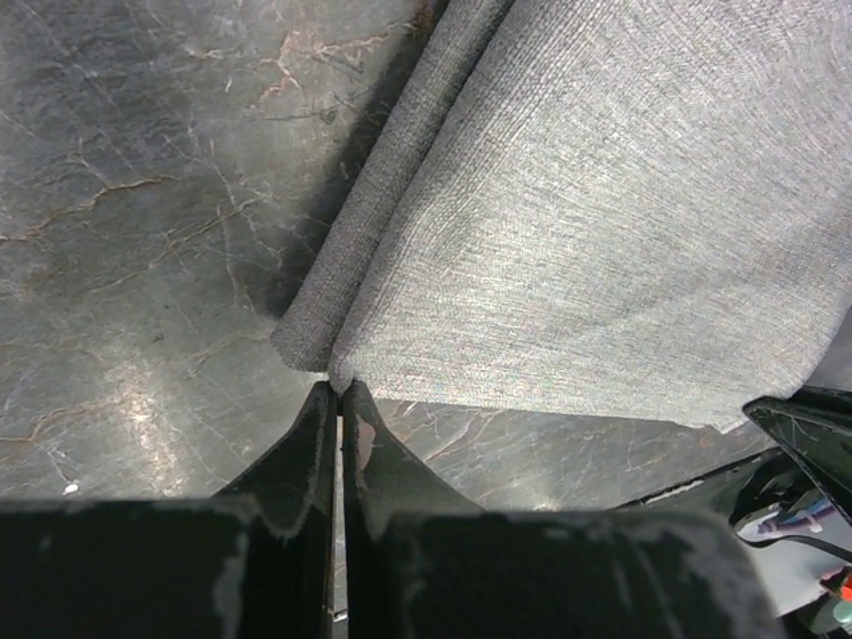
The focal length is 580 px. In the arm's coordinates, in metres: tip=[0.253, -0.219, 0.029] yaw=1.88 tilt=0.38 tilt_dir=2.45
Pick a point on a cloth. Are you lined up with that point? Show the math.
Cloth: pixel (614, 236)
Going straight down, the gripper lands at: (316, 344)
Offset right in the picture ≈ 0.085 m
Offset up in the picture ≈ 0.024 m
Picture right, in the arm's axes = (cos(yaw), sin(yaw)) = (cos(1.88), sin(1.88)) = (-0.304, 0.953)
Picture up, in the arm's axes = (-sin(yaw), cos(yaw)) = (-0.953, -0.304)
Move = offset right × picture right + offset up × picture up = 0.085 × (-0.304, 0.953) + 0.024 × (-0.953, -0.304) = (-0.049, 0.074) m
Goal = tip + move = (0.253, -0.219) + (-0.049, 0.074) = (0.204, -0.145) m
Length of the move = √((-0.049)² + 0.074²) = 0.089 m
Lined up (within 0.02 m)? 0.089 ≥ 0.02, so no
